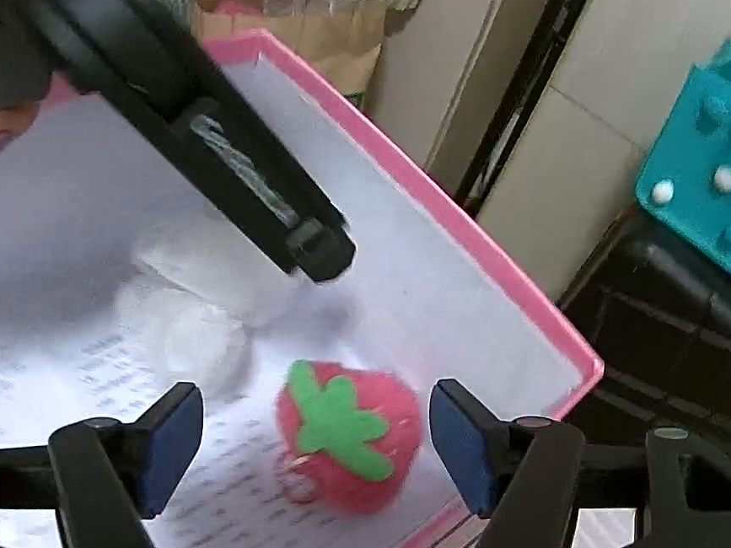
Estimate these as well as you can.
the strawberry plush depth estimate: 24 centimetres
the strawberry plush grip opening: 6 centimetres
